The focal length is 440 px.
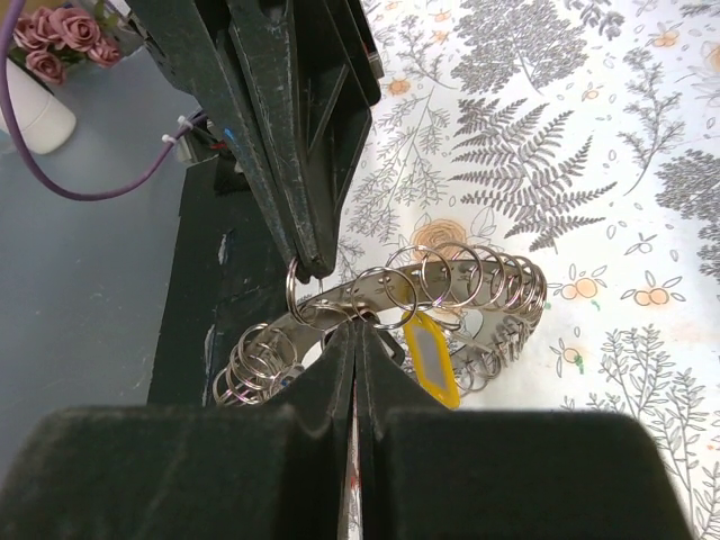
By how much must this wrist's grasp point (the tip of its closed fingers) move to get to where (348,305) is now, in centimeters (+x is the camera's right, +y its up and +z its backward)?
(-0.3, 0.9, -0.5)

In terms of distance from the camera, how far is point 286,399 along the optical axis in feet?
0.270

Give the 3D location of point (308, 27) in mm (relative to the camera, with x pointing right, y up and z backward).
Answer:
(-17, 84, -148)

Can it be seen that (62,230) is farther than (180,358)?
Yes

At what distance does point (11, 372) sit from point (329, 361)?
46.1cm

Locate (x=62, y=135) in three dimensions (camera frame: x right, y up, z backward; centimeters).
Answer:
(-40.5, 18.9, -59.3)

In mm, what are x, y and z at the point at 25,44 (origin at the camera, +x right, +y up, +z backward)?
(-495, 340, -646)

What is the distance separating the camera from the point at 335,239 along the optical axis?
15.0 centimetres

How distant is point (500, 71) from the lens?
0.364m

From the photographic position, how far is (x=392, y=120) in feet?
1.258

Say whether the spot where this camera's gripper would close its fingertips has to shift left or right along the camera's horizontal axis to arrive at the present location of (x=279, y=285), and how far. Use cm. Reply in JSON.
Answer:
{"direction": "left", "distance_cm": 6.2}

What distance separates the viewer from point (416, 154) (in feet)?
1.167

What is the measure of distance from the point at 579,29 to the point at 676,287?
23.3 centimetres

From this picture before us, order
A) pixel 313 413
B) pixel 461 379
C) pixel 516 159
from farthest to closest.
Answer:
1. pixel 516 159
2. pixel 461 379
3. pixel 313 413

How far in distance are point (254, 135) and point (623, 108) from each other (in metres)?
0.287

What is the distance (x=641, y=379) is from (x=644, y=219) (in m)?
0.099

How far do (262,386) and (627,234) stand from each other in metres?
0.231

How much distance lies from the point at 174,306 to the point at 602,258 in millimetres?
327

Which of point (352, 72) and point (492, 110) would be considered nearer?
point (352, 72)

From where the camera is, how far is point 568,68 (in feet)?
1.115

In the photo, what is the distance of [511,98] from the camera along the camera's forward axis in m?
0.347

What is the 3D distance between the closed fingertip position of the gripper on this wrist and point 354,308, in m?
0.009

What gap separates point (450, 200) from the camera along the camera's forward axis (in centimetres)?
32.3

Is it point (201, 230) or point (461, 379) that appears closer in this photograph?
point (461, 379)

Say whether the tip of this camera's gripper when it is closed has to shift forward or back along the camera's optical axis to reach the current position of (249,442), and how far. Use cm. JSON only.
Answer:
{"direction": "back", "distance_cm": 11.4}

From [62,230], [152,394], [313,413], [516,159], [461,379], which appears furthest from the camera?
[62,230]

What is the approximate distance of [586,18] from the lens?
35.6cm
